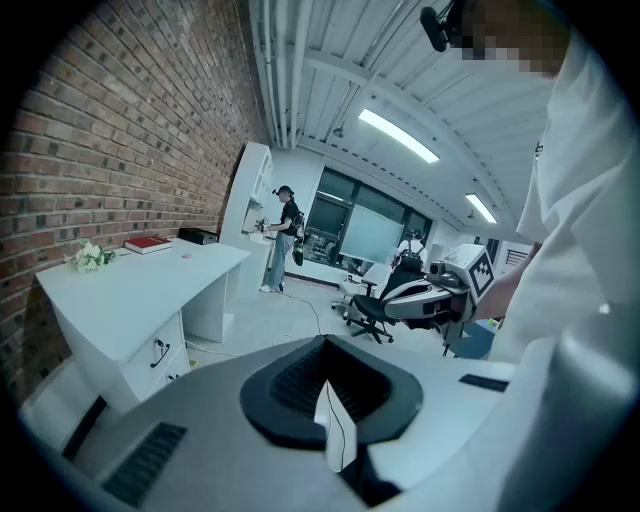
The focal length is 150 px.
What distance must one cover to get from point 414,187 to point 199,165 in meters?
4.14

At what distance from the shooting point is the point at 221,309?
97.0 centimetres

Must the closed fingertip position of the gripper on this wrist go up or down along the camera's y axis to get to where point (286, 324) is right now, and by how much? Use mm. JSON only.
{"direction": "down", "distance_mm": 672}

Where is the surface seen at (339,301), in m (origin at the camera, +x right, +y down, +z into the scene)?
(0.314, 0.757, 2.676)

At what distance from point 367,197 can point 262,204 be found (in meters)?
2.48

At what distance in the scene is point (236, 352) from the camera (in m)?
1.00

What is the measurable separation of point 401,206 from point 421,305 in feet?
14.37

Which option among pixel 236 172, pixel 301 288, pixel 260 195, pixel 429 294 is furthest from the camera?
pixel 301 288

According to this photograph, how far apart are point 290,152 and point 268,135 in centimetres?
61.6

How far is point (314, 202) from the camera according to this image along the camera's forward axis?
3.25 metres

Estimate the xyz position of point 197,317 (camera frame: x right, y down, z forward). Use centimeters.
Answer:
(-97.6, 45.3, 94.5)

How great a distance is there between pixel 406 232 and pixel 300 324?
373.0cm

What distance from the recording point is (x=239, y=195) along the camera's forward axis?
156.6 cm

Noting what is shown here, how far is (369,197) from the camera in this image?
3.51m

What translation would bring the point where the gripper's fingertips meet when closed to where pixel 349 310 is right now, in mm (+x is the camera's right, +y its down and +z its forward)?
(405, 715, 2094)

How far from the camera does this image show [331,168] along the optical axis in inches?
124.44

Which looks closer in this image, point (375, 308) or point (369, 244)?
point (375, 308)

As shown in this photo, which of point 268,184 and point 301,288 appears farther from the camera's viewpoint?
point 301,288

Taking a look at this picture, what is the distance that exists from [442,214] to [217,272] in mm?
5083

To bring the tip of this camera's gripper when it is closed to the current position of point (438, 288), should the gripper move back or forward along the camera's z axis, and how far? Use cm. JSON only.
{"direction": "forward", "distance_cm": 9.6}

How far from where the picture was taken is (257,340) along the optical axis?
1.21 meters

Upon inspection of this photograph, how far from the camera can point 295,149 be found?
266.1cm

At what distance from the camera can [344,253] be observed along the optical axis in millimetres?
3636

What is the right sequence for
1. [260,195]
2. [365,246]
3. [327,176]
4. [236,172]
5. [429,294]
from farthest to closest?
[365,246]
[327,176]
[260,195]
[236,172]
[429,294]

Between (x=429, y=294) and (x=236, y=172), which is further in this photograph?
(x=236, y=172)

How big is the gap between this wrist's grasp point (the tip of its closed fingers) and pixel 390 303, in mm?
131

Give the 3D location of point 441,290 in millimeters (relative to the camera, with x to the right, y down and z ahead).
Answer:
(185, 48, 197)
